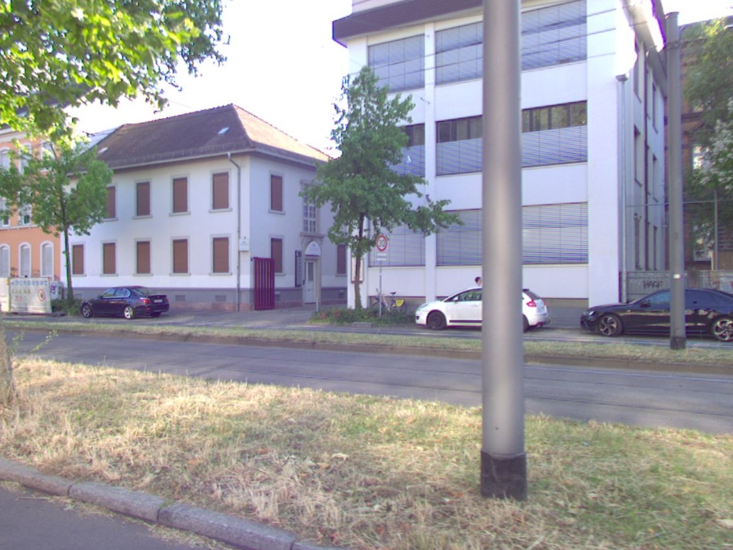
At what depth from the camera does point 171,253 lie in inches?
1399

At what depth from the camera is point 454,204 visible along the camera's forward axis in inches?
1119

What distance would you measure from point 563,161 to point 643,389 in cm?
1804

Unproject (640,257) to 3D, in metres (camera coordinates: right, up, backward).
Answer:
(12.28, 0.76, -32.54)

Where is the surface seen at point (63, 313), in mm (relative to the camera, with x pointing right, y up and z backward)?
(-15197, -1868, -32223)

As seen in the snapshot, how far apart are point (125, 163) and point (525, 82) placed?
36457 millimetres

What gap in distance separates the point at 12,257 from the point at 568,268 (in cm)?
3470

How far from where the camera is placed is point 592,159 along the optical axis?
26.0m

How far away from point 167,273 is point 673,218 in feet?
90.7

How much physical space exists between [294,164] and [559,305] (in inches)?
613

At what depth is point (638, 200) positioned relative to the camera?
31.5m

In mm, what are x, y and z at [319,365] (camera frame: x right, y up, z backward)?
(-921, -1668, -12748)

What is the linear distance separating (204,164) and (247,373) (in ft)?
81.6

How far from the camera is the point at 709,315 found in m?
19.2

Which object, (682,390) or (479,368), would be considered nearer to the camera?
(682,390)

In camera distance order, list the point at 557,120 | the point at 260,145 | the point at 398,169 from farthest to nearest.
the point at 260,145 → the point at 398,169 → the point at 557,120

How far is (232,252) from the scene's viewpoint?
33637 mm

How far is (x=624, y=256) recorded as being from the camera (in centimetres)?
2668

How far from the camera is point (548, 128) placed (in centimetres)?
2693

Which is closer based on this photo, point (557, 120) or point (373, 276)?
point (557, 120)

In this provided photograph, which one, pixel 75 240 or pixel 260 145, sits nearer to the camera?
pixel 260 145

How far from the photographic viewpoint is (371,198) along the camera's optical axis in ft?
75.0

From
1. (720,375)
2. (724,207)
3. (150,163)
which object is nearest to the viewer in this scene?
(720,375)
